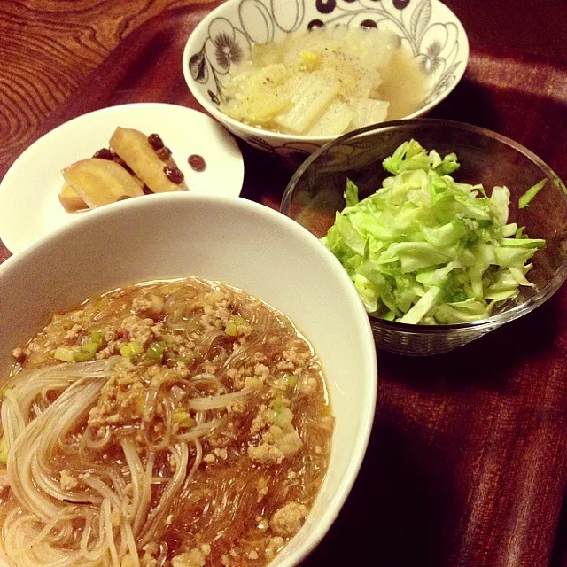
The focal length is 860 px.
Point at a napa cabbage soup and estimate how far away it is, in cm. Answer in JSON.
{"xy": [325, 82], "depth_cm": 48.9}
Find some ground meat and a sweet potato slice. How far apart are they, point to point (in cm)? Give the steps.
Ground meat: pixel (283, 440), depth ≈ 32.6 cm
Sweet potato slice: pixel (100, 182), depth ≈ 46.7 cm
Offset in the image plane ≈ 15.2 cm
Depth offset = 46.7 − 32.6 = 14.1 cm
Straight-line distance = √(offset in the image plane² + depth offset²) = √(15.2² + 14.1²) = 20.7 cm
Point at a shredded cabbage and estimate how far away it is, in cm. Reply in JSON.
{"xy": [430, 243], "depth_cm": 40.5}
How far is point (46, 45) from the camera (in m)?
0.560
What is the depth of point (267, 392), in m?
0.336
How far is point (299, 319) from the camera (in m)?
0.351
